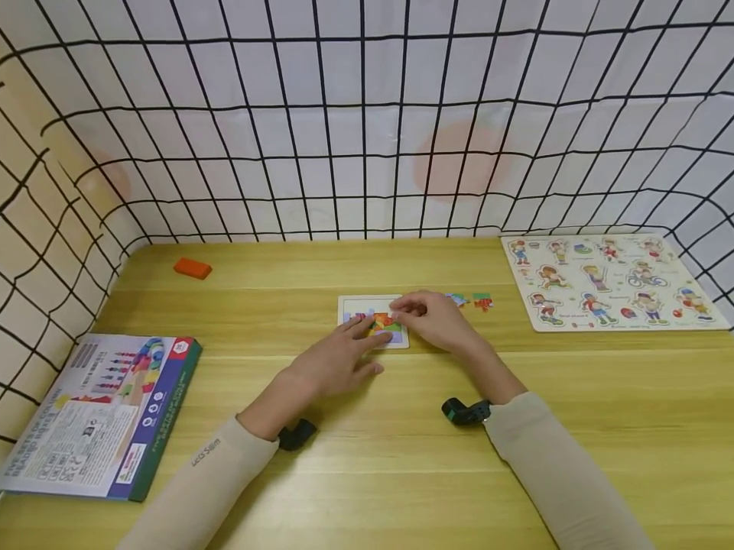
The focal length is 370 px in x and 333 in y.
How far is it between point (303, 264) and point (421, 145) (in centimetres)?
30.0

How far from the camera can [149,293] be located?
61.3 centimetres

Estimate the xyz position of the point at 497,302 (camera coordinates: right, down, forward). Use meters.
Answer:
(0.214, 0.051, 0.615)

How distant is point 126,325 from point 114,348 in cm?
7.1

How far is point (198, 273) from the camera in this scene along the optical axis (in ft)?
2.10

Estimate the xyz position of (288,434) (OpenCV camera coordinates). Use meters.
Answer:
(-0.097, 0.219, 0.452)

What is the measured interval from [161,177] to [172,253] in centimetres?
15.8

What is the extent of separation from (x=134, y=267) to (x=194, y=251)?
0.11m

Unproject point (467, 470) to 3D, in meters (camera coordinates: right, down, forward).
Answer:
(0.120, 0.259, 0.445)

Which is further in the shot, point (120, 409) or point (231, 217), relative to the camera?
point (231, 217)

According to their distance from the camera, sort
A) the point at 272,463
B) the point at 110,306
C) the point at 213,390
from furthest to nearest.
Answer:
1. the point at 110,306
2. the point at 213,390
3. the point at 272,463

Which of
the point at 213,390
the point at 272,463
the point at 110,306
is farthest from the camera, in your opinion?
the point at 110,306

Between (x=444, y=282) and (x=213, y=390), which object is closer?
(x=213, y=390)

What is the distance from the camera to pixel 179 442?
1.530 ft

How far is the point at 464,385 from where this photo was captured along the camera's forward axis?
0.51 m

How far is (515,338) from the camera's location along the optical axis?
56.9 cm

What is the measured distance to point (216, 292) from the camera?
0.61m

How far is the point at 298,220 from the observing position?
0.67 m

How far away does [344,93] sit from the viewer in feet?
1.60

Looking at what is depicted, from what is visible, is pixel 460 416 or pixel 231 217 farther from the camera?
pixel 231 217

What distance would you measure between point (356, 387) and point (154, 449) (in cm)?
25.9

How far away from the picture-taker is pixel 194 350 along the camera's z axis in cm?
52.8

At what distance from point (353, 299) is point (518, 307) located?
0.27 meters
